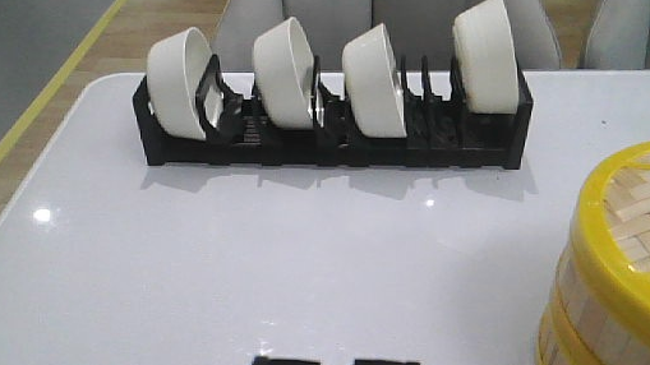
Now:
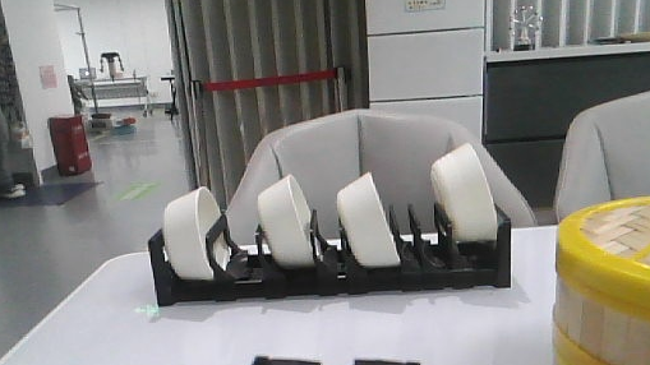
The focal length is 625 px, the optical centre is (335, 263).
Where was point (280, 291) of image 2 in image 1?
[276, 158]
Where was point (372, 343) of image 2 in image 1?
[370, 235]
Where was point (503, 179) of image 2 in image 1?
[535, 4]
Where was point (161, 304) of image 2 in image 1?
[151, 163]
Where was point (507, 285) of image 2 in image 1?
[517, 167]
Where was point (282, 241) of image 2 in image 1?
[280, 102]
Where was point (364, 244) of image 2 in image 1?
[369, 113]
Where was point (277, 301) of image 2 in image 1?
[274, 169]
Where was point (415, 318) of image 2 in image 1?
[416, 206]
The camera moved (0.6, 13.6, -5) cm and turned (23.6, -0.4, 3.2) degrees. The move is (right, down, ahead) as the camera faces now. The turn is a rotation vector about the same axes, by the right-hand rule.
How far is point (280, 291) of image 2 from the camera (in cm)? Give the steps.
Match in image 1: (276, 158)
Lens distortion: small
With the camera's turn undone = (276, 158) rotated by (-23.6, 0.4, -3.2) degrees = (281, 423)
Shift in y = 423 - 291 = 132 px
Pixels from centre = 423 - 263 = 160 px
Depth = (focal length * move down - pixels from centre * move ahead) / shift = (625 * 13.6 - 160 * (-5)) / 132 = (8500 - (-800)) / 132 = 9300 / 132 = 70.5 cm
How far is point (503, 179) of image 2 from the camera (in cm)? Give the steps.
Match in image 1: (535, 4)
Lens distortion: small
With the camera's turn undone = (535, 4) rotated by (-23.6, 0.4, -3.2) degrees = (517, 265)
Shift in y = 265 - 179 = 86 px
Pixels from centre = 265 - 263 = 2 px
Depth = (focal length * move down - pixels from centre * move ahead) / shift = (625 * 13.6 - 2 * (-5)) / 86 = (8500 - (-10)) / 86 = 8510 / 86 = 99.0 cm
